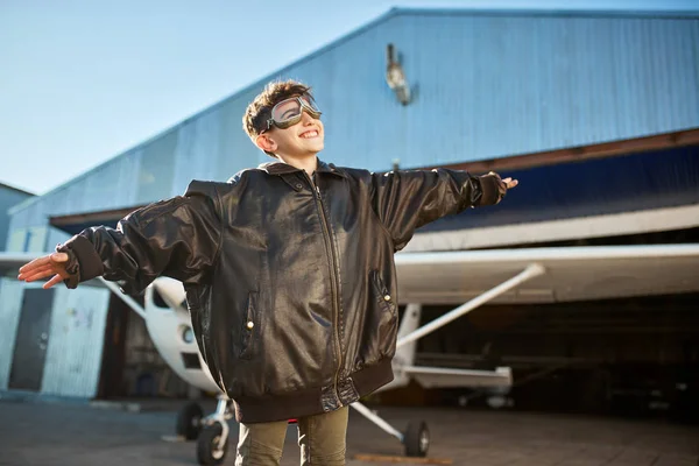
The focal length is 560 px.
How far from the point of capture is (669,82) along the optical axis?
774cm

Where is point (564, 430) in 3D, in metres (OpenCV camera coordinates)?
(3.22, 2.95, 8.44)

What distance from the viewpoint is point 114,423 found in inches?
291

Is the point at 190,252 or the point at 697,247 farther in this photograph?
the point at 697,247

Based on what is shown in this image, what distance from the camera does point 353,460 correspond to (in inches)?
191

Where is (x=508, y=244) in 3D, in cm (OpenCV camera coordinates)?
(230, 16, 815)

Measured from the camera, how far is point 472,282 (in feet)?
18.6

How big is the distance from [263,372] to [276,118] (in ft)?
2.52

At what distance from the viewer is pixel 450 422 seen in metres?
9.72

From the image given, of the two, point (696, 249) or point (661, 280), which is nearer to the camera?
point (696, 249)

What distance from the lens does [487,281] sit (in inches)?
220

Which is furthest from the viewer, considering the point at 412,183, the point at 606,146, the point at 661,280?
the point at 606,146

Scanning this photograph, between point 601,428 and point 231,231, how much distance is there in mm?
9279

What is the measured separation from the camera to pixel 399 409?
13.0m

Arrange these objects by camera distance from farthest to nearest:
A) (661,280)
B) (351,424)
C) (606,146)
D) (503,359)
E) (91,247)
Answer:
(503,359), (351,424), (606,146), (661,280), (91,247)

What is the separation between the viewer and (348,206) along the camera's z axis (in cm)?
163

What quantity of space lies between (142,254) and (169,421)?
7.52 m

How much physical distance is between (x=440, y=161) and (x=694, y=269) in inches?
189

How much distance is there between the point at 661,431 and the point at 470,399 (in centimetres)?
737

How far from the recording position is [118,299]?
11859mm

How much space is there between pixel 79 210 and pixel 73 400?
4.09 m

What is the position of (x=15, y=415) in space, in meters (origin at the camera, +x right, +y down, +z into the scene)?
(-4.52, 2.47, 7.64)

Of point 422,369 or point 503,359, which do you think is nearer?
point 422,369
